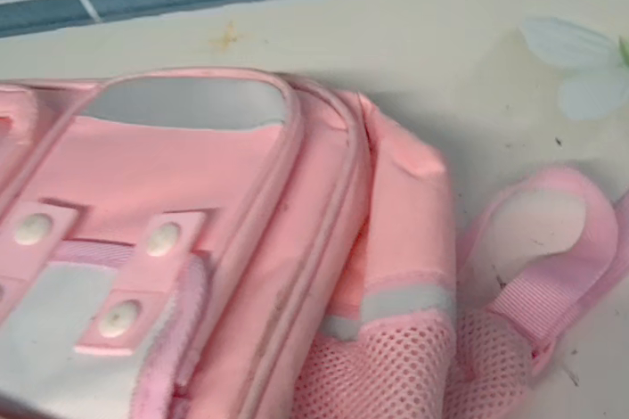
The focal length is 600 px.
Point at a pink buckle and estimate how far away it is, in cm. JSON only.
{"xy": [146, 283], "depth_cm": 21.3}
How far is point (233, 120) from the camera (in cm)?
26.0
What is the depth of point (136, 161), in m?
0.259
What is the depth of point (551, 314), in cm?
25.7
